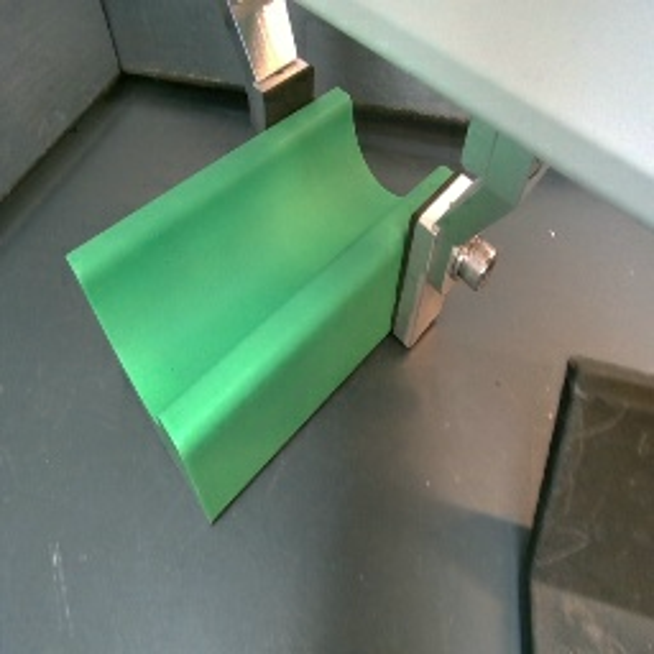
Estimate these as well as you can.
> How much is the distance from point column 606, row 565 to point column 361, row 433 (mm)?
Around 64 mm
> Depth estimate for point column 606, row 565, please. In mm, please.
Around 91 mm
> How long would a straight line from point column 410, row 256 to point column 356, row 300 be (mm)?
Around 21 mm
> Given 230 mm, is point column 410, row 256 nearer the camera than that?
Yes
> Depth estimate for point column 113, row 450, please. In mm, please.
Around 118 mm
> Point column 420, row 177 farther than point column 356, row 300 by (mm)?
Around 65 mm
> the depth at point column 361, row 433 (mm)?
Around 121 mm
